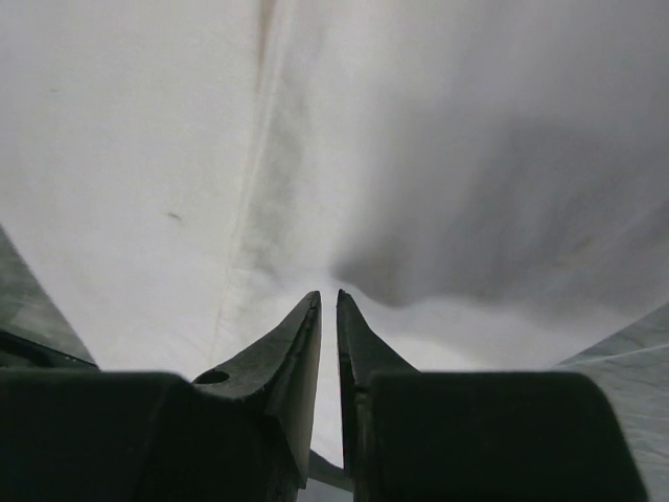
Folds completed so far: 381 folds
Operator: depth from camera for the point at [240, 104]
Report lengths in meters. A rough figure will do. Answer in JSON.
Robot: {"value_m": 0.11}
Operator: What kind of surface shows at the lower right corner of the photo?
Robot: A grey, streaked surface
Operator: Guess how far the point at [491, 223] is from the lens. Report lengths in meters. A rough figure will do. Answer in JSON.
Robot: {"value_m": 0.12}
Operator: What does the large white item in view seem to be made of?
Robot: Fabric
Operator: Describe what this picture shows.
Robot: A dark two-fingered gripper is held over a creased white cloth that lies on a grey surface.
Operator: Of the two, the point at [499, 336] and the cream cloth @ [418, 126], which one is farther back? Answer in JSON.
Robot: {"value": "point at [499, 336]"}
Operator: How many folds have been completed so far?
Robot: 381 folds
